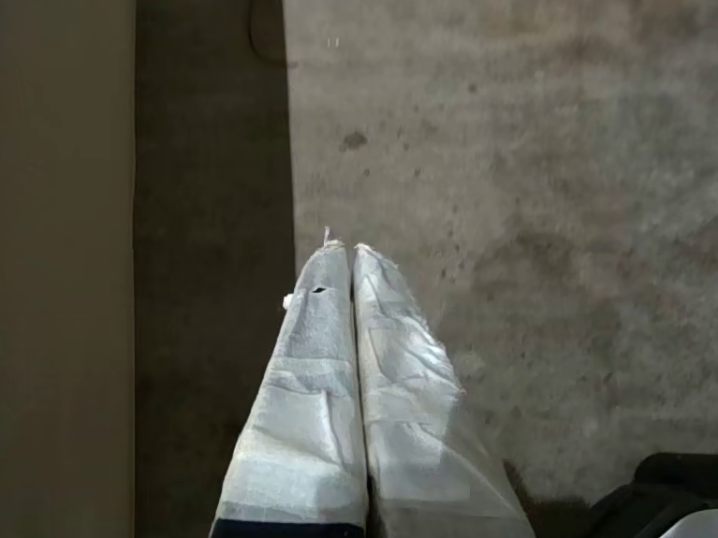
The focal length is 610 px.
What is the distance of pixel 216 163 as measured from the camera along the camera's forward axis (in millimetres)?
647

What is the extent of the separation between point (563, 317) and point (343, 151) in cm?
28.8

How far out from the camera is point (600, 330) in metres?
0.646

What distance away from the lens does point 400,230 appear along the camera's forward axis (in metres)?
0.649

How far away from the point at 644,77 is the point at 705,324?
269 mm

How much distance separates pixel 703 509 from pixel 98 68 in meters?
0.466

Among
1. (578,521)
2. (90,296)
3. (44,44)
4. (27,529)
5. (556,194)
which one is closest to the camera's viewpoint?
(27,529)

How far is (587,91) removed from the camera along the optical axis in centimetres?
68.6

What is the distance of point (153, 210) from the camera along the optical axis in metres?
0.633

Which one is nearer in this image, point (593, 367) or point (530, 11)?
point (593, 367)

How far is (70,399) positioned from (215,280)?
33.0 centimetres

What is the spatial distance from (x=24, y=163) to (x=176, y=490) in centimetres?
42.7

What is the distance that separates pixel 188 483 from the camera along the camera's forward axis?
1.938 feet

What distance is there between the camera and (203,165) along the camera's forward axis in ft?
2.118

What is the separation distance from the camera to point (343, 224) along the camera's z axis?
646mm

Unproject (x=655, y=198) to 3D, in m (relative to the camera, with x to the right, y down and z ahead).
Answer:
(0.307, -0.072, 0.672)

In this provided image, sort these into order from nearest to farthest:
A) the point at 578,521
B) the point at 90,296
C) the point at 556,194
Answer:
the point at 90,296
the point at 578,521
the point at 556,194

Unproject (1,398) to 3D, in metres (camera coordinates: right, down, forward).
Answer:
(-0.145, 0.052, 0.227)

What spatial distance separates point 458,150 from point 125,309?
395 mm

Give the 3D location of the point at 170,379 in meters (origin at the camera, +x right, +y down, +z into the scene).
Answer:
(-0.196, 0.115, 0.606)

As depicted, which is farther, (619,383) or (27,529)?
(619,383)

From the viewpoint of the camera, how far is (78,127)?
0.342 m

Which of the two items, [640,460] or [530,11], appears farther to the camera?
[530,11]
